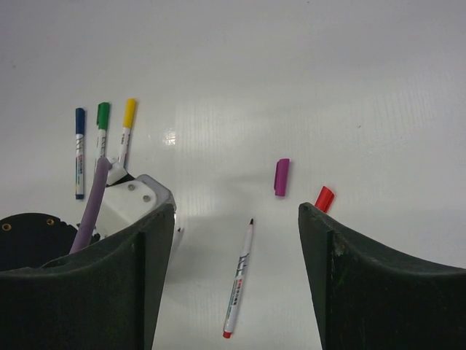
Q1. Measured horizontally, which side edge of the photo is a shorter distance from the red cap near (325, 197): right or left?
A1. right

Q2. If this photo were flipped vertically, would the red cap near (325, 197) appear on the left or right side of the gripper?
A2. right

